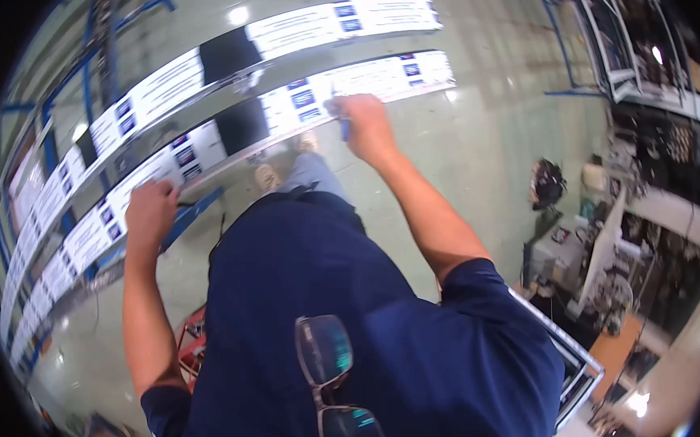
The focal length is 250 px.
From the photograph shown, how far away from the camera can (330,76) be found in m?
0.43

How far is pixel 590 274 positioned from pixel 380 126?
91.72 inches

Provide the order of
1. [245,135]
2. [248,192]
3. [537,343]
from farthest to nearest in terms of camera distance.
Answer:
[248,192] > [245,135] > [537,343]

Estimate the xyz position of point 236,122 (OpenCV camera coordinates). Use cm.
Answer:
(-21.4, -18.1, 40.5)

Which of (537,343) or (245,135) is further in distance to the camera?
(245,135)

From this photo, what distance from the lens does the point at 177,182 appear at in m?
0.38

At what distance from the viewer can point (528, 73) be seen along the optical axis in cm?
168.6

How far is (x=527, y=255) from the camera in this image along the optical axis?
2245 millimetres

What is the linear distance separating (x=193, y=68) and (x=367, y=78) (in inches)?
13.82

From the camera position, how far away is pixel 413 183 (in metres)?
0.40

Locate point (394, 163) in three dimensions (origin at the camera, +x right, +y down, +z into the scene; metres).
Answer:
(0.074, -0.093, 0.404)

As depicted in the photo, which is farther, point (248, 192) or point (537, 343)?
point (248, 192)

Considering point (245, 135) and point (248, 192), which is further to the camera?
point (248, 192)

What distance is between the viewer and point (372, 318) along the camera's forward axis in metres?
0.19

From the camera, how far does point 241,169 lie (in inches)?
48.73

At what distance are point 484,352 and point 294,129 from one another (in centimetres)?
44.4

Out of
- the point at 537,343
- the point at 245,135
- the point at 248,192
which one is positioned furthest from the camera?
the point at 248,192

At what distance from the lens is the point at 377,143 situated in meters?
0.40

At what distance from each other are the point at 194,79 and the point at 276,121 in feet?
0.63

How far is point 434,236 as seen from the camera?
1.267ft

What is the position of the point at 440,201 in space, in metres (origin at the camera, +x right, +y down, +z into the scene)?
(0.150, -0.028, 0.391)

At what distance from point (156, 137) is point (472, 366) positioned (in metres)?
1.62

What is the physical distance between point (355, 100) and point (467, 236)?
292 millimetres
